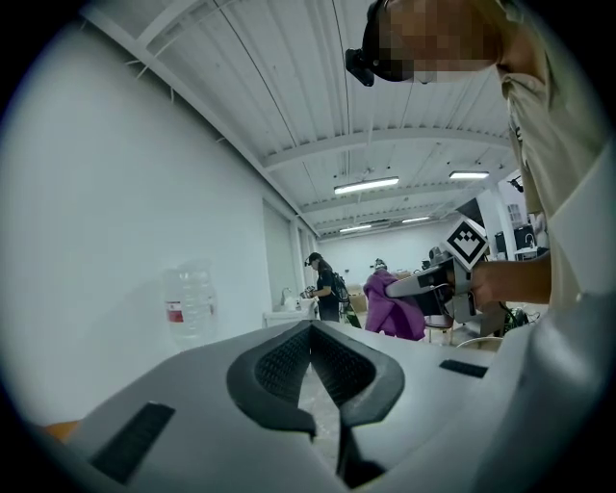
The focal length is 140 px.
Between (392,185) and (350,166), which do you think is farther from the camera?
(392,185)

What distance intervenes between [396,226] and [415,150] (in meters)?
2.759

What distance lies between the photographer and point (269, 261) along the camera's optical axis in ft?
7.783

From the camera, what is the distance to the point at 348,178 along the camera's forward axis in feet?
9.171

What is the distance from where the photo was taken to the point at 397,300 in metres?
0.212

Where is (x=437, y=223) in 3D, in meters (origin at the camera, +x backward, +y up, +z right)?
(-4.007, 0.785, 4.501)

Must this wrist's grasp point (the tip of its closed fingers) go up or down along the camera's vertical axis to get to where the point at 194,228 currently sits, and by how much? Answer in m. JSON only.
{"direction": "up", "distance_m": 0.195}

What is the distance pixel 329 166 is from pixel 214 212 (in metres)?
2.046

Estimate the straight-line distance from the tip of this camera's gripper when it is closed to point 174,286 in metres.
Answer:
0.820

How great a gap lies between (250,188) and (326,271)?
1.606 metres

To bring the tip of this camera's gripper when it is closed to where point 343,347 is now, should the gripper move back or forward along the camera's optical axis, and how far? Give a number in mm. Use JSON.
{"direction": "back", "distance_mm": 38}

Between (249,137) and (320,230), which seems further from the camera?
(320,230)

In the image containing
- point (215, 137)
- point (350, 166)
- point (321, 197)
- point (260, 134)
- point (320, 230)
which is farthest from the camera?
point (320, 230)

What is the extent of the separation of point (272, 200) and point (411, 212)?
4.142 m

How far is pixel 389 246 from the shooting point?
14.045 feet

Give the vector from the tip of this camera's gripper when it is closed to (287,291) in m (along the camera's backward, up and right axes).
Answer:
(-2.066, -0.641, -0.318)

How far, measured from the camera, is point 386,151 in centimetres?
203.1

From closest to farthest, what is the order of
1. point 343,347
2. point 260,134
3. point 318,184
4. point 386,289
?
1. point 343,347
2. point 386,289
3. point 260,134
4. point 318,184

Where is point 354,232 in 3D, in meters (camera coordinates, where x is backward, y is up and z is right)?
(-4.490, 0.447, 1.510)

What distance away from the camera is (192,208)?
0.980 meters

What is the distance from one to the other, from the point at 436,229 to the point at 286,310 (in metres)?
5.358

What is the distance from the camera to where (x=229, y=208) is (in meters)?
1.454

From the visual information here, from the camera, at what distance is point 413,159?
2.167 metres

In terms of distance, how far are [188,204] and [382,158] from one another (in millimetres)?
2894

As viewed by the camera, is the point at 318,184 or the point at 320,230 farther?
the point at 320,230

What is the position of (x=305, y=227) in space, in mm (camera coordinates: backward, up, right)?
(-4229, 553, -53)

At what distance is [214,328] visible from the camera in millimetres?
657
